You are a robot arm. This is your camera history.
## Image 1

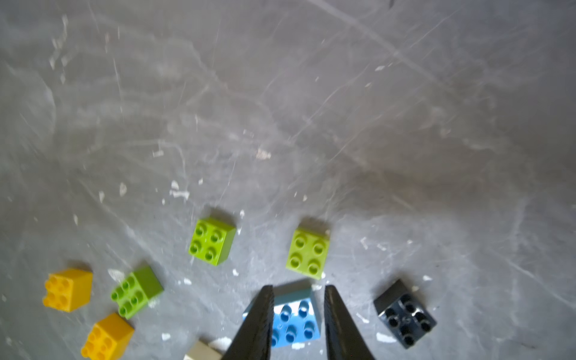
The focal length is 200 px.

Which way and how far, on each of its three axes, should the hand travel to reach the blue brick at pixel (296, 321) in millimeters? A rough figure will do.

right: 1 mm, down: 91 mm, forward: 44 mm

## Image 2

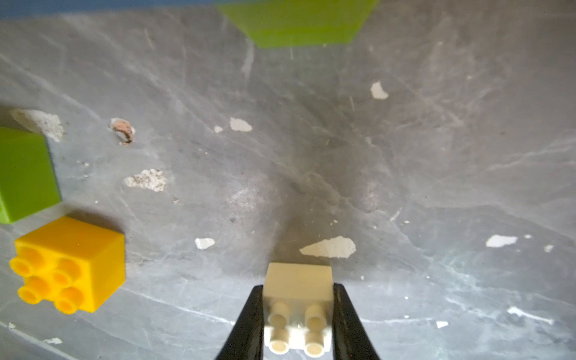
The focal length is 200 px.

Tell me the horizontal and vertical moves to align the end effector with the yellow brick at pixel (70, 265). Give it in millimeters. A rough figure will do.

left: 99 mm, up: 18 mm

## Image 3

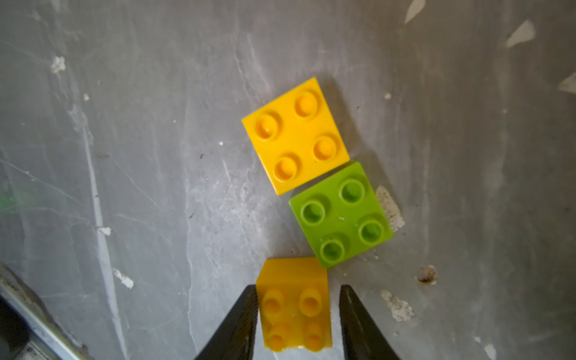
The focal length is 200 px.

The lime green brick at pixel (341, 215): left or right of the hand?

right

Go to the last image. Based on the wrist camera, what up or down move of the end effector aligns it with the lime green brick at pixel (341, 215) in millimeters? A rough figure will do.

up: 42 mm

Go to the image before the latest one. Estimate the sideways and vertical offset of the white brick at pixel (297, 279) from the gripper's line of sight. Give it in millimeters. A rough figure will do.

right: 1 mm, up: 9 mm

